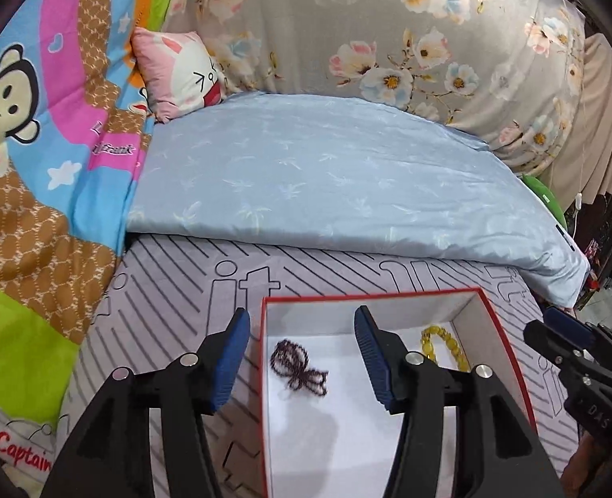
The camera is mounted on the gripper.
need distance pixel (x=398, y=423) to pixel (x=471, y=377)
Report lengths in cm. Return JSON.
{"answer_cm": 16.0}
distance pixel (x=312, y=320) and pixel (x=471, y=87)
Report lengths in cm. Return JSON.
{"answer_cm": 115.3}
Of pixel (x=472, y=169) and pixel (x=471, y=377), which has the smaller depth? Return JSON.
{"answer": "pixel (x=471, y=377)"}
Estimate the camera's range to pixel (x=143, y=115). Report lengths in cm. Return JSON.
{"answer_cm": 42.0}
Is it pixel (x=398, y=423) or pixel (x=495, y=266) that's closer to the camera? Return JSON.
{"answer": "pixel (x=398, y=423)"}
